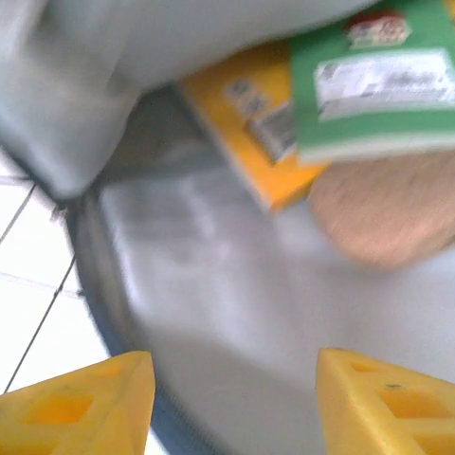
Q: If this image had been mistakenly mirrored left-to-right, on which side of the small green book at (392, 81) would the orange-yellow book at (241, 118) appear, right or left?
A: right
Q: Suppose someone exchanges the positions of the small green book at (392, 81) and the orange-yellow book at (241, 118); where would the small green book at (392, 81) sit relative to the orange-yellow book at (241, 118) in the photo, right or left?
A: left
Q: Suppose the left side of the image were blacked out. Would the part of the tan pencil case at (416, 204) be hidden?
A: no
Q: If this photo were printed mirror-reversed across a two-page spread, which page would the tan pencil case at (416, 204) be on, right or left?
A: left
